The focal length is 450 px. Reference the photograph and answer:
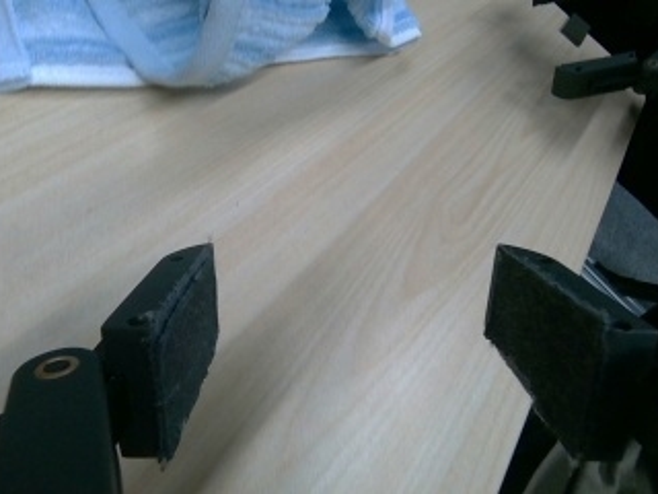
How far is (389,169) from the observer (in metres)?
0.22

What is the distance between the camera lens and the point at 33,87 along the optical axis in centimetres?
15.7

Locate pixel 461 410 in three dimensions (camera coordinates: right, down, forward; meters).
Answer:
(0.051, 0.064, 0.174)

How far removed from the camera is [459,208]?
0.23 m

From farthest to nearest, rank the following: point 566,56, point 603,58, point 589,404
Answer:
1. point 566,56
2. point 603,58
3. point 589,404

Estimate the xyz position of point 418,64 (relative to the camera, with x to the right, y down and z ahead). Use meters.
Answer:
(0.054, -0.110, 0.271)

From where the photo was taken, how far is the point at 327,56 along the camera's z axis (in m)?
0.23

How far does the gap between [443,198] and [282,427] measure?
136 mm

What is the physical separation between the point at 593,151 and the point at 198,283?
1.046ft

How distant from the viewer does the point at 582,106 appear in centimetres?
34.0

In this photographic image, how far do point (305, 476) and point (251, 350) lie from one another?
43mm

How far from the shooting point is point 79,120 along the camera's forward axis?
0.16m

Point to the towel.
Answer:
[188, 40]

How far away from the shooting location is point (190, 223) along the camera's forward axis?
160 mm

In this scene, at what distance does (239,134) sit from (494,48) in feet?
0.75

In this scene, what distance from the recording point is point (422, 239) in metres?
0.20

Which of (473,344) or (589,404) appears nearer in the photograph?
(589,404)

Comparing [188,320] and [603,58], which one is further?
[603,58]
